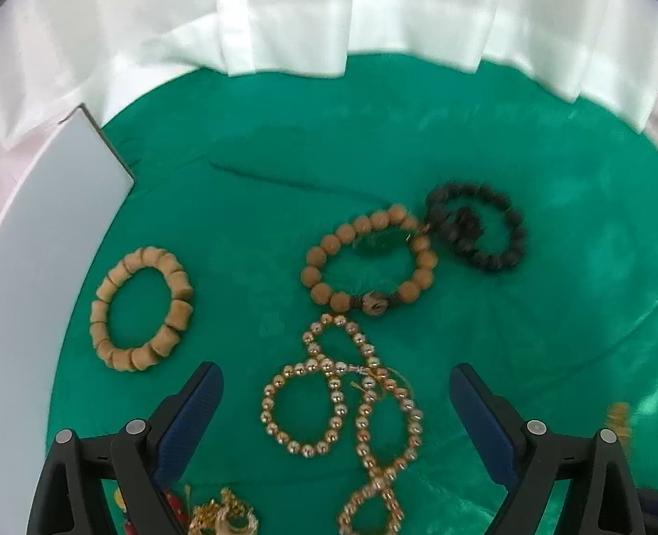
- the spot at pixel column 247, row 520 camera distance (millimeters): 104
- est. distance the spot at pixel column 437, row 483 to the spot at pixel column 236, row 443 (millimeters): 107
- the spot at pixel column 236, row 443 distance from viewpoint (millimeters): 127
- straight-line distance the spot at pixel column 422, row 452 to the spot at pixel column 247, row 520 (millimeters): 100
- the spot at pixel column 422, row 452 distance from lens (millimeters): 118
